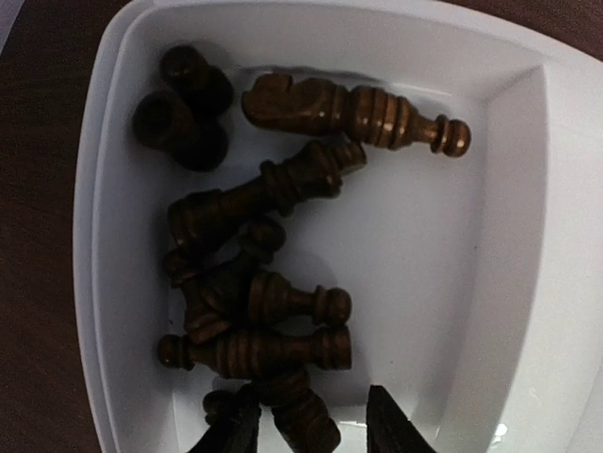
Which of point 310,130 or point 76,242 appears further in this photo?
point 310,130

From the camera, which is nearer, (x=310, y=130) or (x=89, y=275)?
(x=89, y=275)

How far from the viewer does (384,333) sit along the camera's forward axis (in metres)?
0.094

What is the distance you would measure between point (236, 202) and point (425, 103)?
64 millimetres

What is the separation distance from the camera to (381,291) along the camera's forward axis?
0.094 meters

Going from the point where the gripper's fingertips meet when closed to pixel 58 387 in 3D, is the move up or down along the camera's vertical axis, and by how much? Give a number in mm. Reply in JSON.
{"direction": "down", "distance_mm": 19}

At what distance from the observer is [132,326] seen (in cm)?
7.5

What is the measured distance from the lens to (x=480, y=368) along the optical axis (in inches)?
3.18

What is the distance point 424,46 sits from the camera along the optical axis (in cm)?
6.6

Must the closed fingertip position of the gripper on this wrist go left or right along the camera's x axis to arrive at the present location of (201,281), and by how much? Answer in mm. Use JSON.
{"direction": "left", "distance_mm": 31}

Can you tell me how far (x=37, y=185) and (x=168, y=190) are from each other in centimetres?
7.5

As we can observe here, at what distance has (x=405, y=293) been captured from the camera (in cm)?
9.3

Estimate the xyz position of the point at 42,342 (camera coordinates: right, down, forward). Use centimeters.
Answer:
(-12.3, 4.9, 10.4)

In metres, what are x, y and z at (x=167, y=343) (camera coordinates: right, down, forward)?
(-0.043, 0.032, 0.086)

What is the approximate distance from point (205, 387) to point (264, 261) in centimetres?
5.3

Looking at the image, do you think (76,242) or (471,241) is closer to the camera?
(76,242)

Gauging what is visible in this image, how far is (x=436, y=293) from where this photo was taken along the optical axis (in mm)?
93

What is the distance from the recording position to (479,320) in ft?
0.289

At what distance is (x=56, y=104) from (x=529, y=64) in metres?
0.169

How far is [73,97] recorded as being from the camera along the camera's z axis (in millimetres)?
97

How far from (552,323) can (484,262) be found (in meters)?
0.031

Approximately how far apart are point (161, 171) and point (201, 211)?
1.9cm

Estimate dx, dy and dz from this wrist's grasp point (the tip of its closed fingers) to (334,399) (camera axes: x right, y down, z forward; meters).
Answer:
(0.007, 0.002, 0.003)

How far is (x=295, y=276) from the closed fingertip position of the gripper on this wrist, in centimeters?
4.1

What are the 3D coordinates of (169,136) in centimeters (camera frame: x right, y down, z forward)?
(-3.2, -2.2, 6.4)
